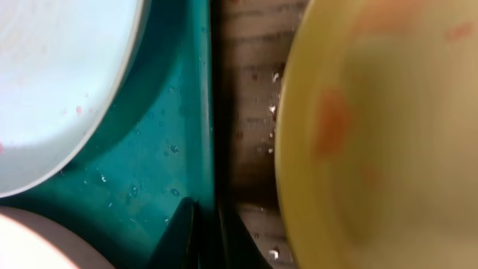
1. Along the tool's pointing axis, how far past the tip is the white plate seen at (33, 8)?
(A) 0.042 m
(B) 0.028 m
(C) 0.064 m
(A) 0.042 m
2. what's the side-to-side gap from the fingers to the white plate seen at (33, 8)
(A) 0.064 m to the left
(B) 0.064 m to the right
(A) 0.064 m to the left
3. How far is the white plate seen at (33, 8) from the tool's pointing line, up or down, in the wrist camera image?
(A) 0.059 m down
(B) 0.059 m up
(B) 0.059 m up
